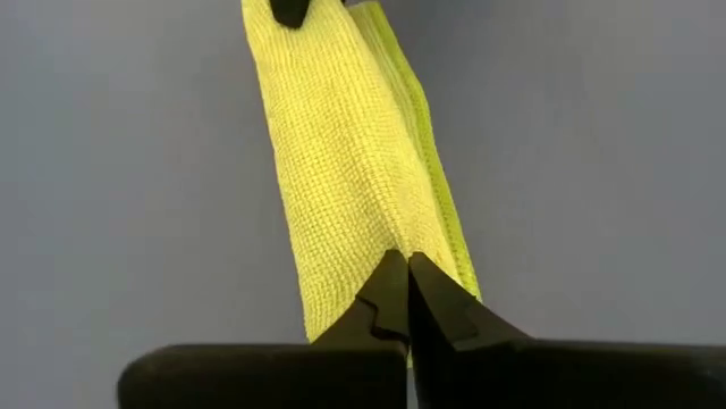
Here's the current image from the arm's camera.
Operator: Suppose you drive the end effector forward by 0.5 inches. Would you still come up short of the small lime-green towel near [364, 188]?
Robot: yep
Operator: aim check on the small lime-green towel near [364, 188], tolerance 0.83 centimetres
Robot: nope
